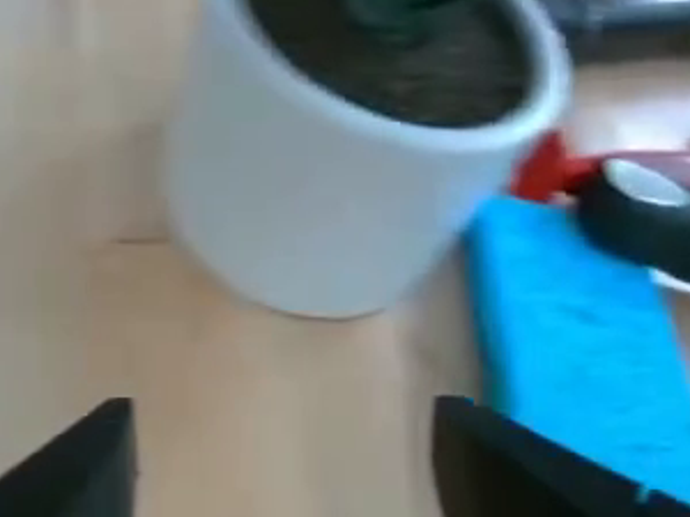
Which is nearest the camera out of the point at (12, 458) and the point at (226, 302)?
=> The point at (12, 458) is nearer.
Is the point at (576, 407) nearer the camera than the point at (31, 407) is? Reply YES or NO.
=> NO.
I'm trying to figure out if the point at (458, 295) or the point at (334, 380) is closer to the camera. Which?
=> Pretty sure it's the point at (334, 380).
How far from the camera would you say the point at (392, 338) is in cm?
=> Somewhere near 23.0 centimeters.
